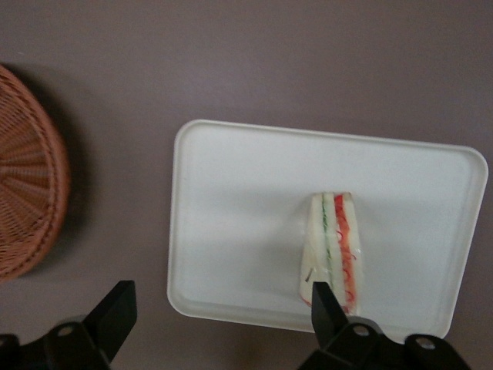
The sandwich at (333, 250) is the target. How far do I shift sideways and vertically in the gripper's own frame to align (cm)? 10.8 cm right and 4.3 cm down
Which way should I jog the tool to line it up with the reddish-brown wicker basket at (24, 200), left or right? left
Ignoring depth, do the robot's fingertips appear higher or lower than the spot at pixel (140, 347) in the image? higher
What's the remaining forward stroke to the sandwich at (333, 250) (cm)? 16.2 cm
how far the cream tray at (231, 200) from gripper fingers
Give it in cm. 22.5 cm
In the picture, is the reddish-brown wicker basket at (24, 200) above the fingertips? yes
